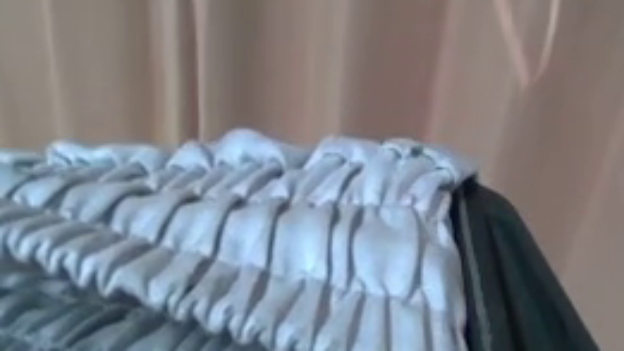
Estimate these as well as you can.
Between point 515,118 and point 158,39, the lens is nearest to point 515,118.
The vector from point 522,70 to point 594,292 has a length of 27.7 cm.
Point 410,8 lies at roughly 79.1 cm from the camera.
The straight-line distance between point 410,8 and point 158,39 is 31.4 cm.
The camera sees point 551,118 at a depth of 77.7 cm.
